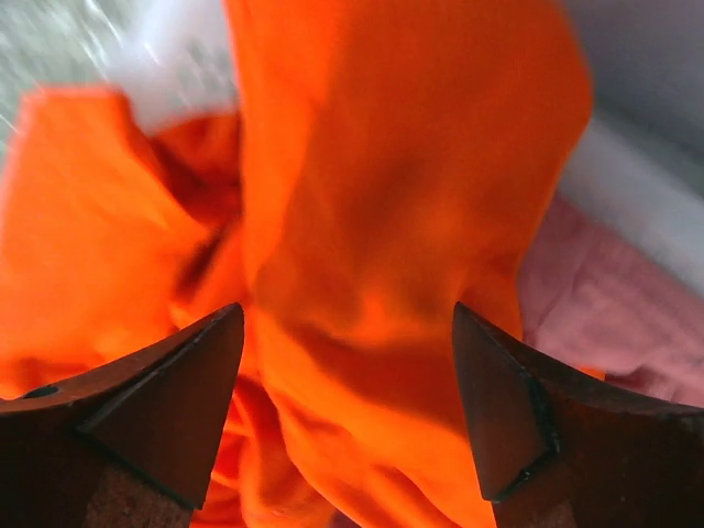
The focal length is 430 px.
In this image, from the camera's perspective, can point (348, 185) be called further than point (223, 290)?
No

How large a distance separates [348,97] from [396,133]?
1.8cm

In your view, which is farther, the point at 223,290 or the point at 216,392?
the point at 223,290

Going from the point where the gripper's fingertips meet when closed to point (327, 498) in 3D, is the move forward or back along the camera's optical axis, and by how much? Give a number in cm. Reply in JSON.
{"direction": "forward", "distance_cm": 2.2}

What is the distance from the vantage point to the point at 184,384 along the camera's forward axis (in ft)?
0.328

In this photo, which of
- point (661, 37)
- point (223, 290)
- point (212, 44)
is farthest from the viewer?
point (212, 44)

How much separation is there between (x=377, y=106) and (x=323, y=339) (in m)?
0.080

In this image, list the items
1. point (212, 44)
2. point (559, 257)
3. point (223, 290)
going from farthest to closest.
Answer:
1. point (212, 44)
2. point (223, 290)
3. point (559, 257)

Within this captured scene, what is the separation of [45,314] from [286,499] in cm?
12.9

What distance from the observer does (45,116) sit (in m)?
0.150

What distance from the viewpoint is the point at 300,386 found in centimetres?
16.1

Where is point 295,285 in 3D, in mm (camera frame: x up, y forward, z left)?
(-8, 152, 23)

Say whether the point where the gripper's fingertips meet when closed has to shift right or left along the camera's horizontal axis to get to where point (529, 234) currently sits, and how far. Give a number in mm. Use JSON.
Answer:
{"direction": "right", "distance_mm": 61}

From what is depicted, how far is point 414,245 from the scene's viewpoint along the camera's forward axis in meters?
0.139

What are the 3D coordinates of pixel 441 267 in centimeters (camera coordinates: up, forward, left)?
(-0.2, 14.1, -2.6)

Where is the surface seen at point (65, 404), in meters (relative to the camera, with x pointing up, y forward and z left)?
(-0.022, 0.065, 0.045)

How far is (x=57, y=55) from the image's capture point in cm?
27.7

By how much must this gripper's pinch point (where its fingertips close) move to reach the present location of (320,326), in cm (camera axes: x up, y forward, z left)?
(-0.4, 0.4, 0.9)

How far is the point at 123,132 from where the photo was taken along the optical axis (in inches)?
5.76

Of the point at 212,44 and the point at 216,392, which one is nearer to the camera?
the point at 216,392

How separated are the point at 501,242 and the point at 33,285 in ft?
0.608

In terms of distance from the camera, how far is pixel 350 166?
5.38 inches

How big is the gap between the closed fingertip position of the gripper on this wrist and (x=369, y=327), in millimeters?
9

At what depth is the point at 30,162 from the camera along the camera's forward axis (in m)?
0.159

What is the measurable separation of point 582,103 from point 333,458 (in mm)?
151

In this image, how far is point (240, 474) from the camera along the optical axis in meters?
0.196

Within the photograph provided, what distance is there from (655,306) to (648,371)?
2.9cm
